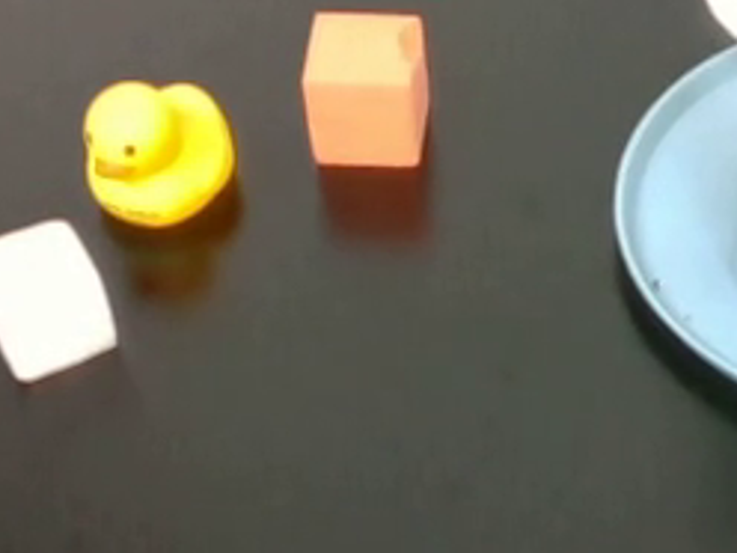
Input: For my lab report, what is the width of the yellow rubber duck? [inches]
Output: Approx. 1.9 in.
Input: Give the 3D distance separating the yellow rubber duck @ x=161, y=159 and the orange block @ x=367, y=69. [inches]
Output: Approx. 3.0 in.
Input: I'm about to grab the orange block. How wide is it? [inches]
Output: Approx. 1.7 in.
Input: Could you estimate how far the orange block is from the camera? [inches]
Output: Approx. 24.4 in.
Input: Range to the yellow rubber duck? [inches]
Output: Approx. 23.7 in.
